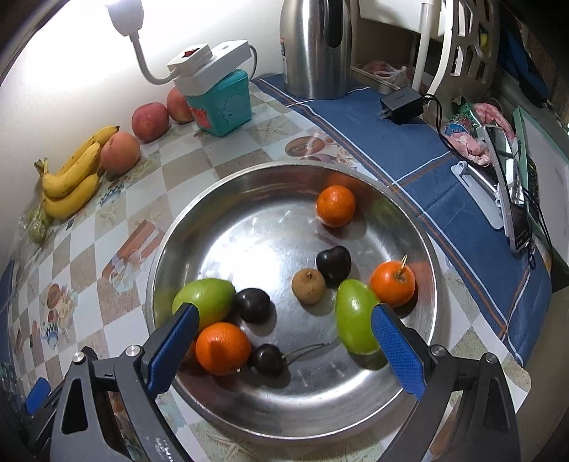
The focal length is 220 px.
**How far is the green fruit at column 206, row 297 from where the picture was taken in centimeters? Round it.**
approx. 14 centimeters

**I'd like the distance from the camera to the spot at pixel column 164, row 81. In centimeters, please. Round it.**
approx. 16 centimeters

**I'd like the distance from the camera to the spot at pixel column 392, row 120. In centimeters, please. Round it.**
approx. 28 centimeters

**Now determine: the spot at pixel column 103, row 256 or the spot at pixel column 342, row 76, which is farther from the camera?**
the spot at pixel column 342, row 76

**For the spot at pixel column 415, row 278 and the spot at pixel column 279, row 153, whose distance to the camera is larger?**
the spot at pixel column 279, row 153

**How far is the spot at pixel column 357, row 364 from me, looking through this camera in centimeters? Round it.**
approx. 14 centimeters

